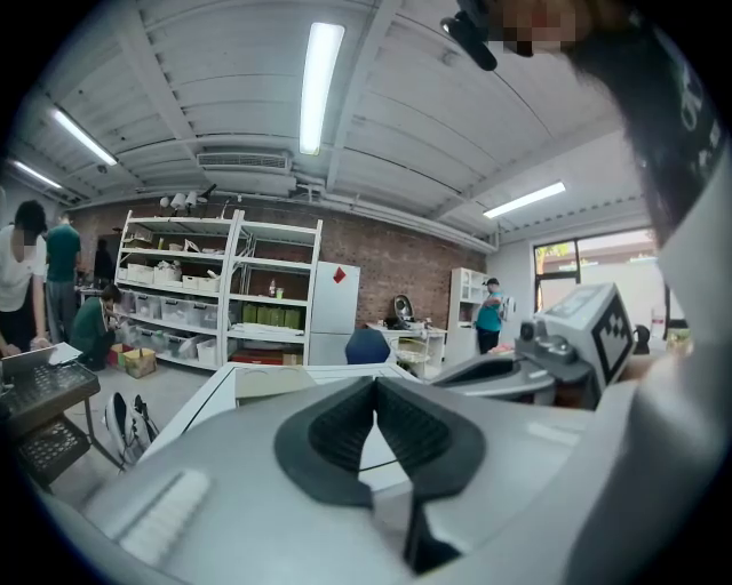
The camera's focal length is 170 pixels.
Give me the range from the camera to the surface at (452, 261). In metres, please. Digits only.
3.4
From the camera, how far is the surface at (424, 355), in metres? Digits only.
2.0
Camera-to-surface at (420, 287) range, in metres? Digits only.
3.2
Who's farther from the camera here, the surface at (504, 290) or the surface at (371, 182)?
surface at (504, 290)
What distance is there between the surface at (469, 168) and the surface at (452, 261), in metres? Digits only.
2.0
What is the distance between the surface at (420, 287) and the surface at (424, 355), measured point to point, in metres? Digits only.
1.5
